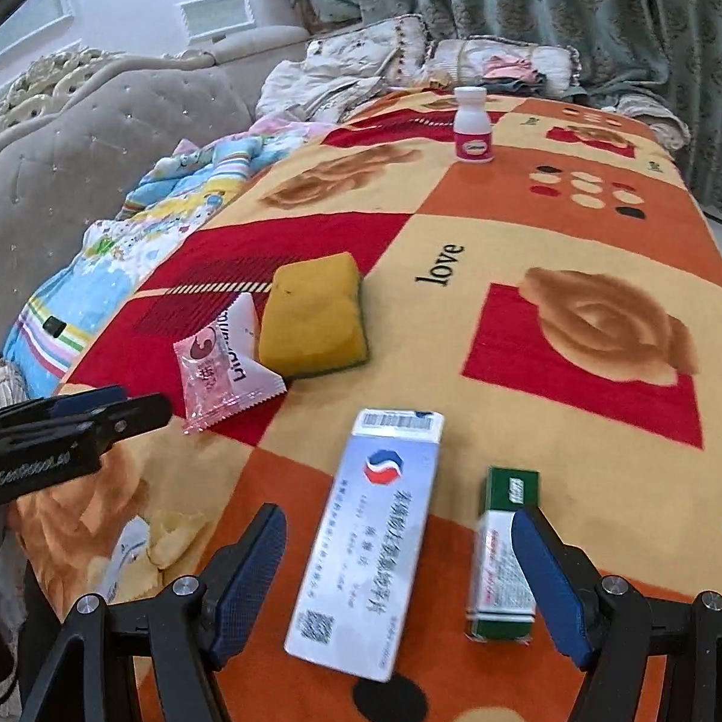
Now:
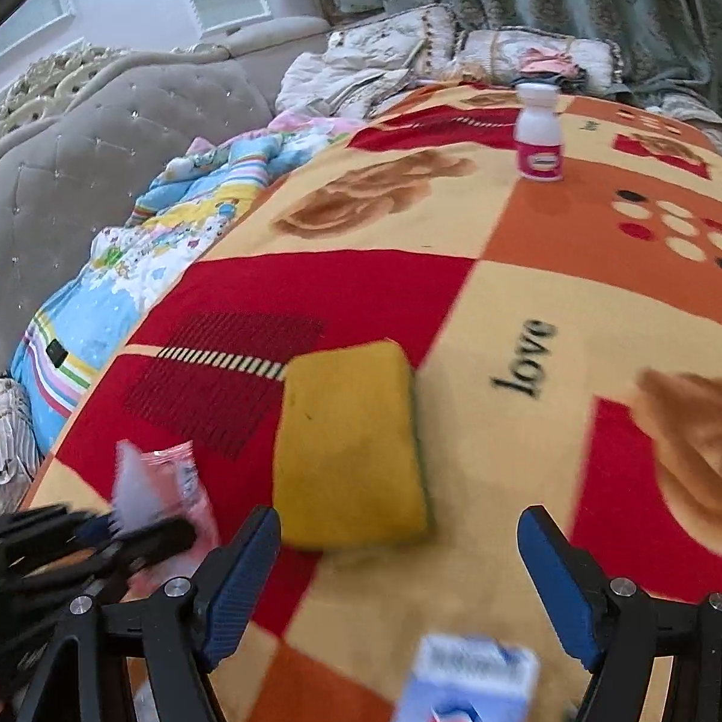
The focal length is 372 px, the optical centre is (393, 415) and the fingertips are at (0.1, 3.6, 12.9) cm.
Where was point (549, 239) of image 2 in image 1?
[471, 199]
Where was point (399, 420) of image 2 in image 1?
[346, 288]
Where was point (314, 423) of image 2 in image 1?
[292, 296]
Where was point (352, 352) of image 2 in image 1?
[319, 259]
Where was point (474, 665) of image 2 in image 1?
[398, 420]
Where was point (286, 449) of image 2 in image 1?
[270, 315]
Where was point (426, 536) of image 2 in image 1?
[364, 364]
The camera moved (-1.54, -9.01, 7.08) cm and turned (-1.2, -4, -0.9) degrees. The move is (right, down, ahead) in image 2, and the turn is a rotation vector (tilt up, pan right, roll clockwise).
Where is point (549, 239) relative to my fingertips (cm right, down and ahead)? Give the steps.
Same point in image 1: (471, 199)
Lens distortion: too large to triangulate
Depth by eye: about 24.5 cm
Right of the camera: about 12.0 cm
Down from the camera: about -13.5 cm
From the fingertips = (right, down, depth) - fingertips = (12.0, -13.5, 24.5) - (0.1, 3.6, 12.9) = (11.9, -17.1, 11.6) cm
Would the fingertips close on that exact spot? no
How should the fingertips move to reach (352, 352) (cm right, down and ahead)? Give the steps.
Same point in image 1: (319, 259)
Lens distortion: too large to triangulate
Depth by eye: about 18.5 cm
Right of the camera = (x - centre x) * depth / focal length = (352 - 393) * 18.5 / 372 = -2.0 cm
Down from the camera = (y - centre y) * depth / focal length = (352 - 415) * 18.5 / 372 = -3.1 cm
From the fingertips = (right, down, depth) - fingertips = (-2.0, -3.1, 18.5) - (0.1, 3.6, 12.9) = (-2.1, -6.7, 5.6) cm
Would the fingertips close on that exact spot? no
